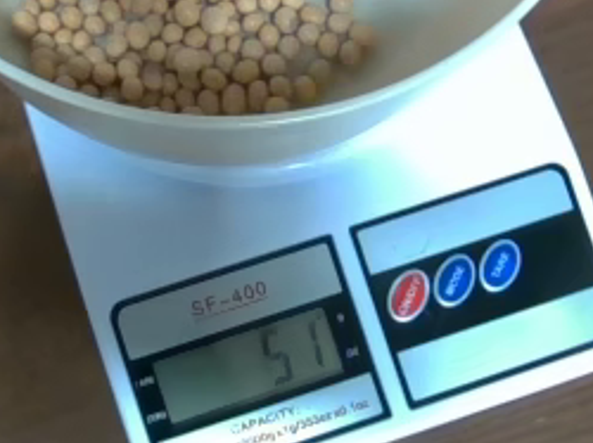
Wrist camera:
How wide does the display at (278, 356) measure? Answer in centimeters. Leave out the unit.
2.0

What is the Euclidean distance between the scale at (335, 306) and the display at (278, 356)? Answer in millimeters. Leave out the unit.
22

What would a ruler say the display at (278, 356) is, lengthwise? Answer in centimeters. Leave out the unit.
5.1

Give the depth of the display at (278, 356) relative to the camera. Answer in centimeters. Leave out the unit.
22.0

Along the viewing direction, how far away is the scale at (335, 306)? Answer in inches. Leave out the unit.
8.7

